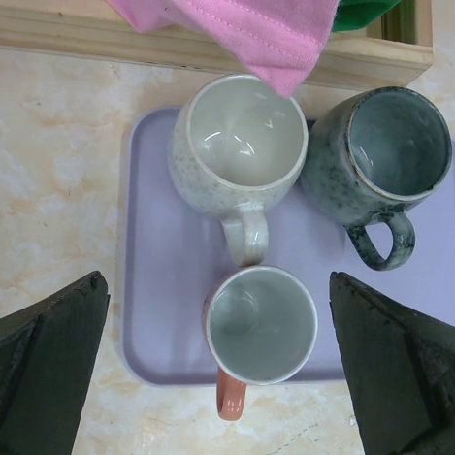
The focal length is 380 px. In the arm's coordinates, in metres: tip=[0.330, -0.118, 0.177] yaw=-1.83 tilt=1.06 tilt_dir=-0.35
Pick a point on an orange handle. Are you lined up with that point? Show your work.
Orange handle: pixel (229, 388)
Spot straight below the gripper: (189, 293)
Error right in the image ≈ 0.020 m
Error up in the image ≈ -0.060 m
Image right, in the arm's axes = (cos(yaw), sin(yaw)) = (cos(-1.83), sin(-1.83)) = (-0.256, -0.967)
Image up, in the arm's axes = (-sin(yaw), cos(yaw)) = (0.967, -0.256)
Move = error right × image right + error up × image up = 0.020 × (-0.256, -0.967) + (-0.060) × (0.967, -0.256) = (-0.063, -0.004) m
Goal = tip + move = (0.330, -0.118) + (-0.063, -0.004) = (0.267, -0.122) m
Length of the move = √((-0.063)² + (-0.004)²) = 0.063 m
Lined up (within 0.02 m)? 0.063 ≥ 0.02, so no
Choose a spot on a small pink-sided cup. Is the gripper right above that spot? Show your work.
Small pink-sided cup: pixel (260, 312)
Spot straight below the gripper: (189, 293)
Error right in the image ≈ 0.056 m
Error up in the image ≈ -0.016 m
Image right, in the arm's axes = (cos(yaw), sin(yaw)) = (cos(-1.83), sin(-1.83)) = (-0.256, -0.967)
Image up, in the arm's axes = (-sin(yaw), cos(yaw)) = (0.967, -0.256)
Move = error right × image right + error up × image up = 0.056 × (-0.256, -0.967) + (-0.016) × (0.967, -0.256) = (-0.030, -0.050) m
Goal = tip + move = (0.330, -0.118) + (-0.030, -0.050) = (0.300, -0.168) m
Length of the move = √((-0.030)² + (-0.050)²) = 0.058 m
Lined up (within 0.02 m)? 0.058 ≥ 0.02, so no
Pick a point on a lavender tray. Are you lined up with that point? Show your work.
Lavender tray: pixel (176, 252)
Spot straight below the gripper: (189, 293)
Error right in the image ≈ -0.012 m
Error up in the image ≈ 0.032 m
Image right, in the arm's axes = (cos(yaw), sin(yaw)) = (cos(-1.83), sin(-1.83)) = (-0.256, -0.967)
Image up, in the arm's axes = (-sin(yaw), cos(yaw)) = (0.967, -0.256)
Move = error right × image right + error up × image up = -0.012 × (-0.256, -0.967) + 0.032 × (0.967, -0.256) = (0.034, 0.003) m
Goal = tip + move = (0.330, -0.118) + (0.034, 0.003) = (0.364, -0.115) m
Length of the move = √(0.034² + 0.003²) = 0.034 m
Lined up (within 0.02 m)? 0.034 ≥ 0.02, so no
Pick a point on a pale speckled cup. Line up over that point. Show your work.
Pale speckled cup: pixel (241, 136)
Spot straight below the gripper: (189, 293)
Error right in the image ≈ 0.039 m
Error up in the image ≈ 0.125 m
Image right, in the arm's axes = (cos(yaw), sin(yaw)) = (cos(-1.83), sin(-1.83)) = (-0.256, -0.967)
Image up, in the arm's axes = (-sin(yaw), cos(yaw)) = (0.967, -0.256)
Move = error right × image right + error up × image up = 0.039 × (-0.256, -0.967) + 0.125 × (0.967, -0.256) = (0.111, -0.070) m
Goal = tip + move = (0.330, -0.118) + (0.111, -0.070) = (0.441, -0.188) m
Length of the move = √(0.111² + (-0.070)²) = 0.131 m
Lined up before moving (within 0.02 m)? 0.131 ≥ 0.02, so no
